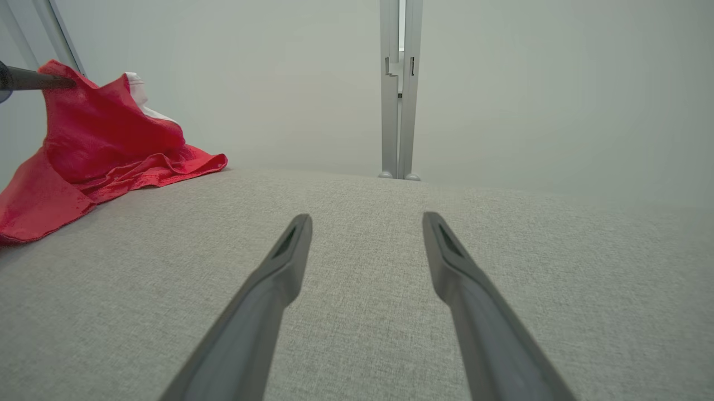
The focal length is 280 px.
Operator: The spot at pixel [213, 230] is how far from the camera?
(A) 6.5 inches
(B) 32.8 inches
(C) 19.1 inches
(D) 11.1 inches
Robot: D
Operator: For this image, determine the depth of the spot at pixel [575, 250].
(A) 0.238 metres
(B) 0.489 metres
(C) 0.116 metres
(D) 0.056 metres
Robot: A
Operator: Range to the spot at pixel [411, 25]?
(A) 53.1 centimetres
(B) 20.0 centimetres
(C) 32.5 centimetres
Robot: A
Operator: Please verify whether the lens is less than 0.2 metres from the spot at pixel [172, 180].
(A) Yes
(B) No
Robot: B
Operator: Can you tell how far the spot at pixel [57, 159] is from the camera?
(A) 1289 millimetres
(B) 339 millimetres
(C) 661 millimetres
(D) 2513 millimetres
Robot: B
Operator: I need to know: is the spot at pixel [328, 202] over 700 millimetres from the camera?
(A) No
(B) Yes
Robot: A
